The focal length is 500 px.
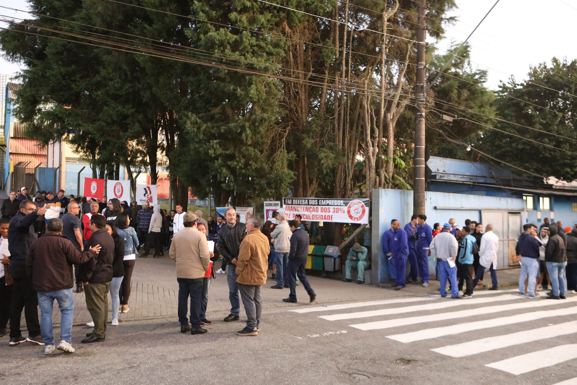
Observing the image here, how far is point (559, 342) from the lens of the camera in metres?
7.79

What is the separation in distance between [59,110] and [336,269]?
1266 cm

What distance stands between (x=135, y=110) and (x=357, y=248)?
34.0 feet

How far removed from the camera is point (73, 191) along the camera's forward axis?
43281 mm

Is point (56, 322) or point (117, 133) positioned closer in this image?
point (56, 322)

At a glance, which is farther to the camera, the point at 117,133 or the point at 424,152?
the point at 117,133

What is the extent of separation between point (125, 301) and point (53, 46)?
579 inches

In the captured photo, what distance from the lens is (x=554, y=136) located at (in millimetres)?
24752

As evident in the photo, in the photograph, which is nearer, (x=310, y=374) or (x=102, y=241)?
(x=310, y=374)

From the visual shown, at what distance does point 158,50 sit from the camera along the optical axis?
16.9 metres

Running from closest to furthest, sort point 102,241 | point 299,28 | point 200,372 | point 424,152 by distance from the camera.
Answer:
point 200,372 < point 102,241 < point 424,152 < point 299,28

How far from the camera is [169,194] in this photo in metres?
21.7

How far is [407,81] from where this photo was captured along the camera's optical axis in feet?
69.6

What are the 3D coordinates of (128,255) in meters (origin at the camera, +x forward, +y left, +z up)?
(8.62, 2.80, -1.10)

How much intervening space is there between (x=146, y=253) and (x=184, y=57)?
22.3 ft

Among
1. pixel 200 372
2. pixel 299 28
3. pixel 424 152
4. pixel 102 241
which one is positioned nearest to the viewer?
pixel 200 372

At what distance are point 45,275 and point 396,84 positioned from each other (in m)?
16.9

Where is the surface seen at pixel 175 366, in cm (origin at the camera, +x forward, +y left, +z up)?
(595, 136, -210)

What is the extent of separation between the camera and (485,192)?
2641 cm

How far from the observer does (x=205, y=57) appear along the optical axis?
602 inches

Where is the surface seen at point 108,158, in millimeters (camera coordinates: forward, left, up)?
(19720, 7168, 1332)

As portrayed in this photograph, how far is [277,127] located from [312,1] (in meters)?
4.33

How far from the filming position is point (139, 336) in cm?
747
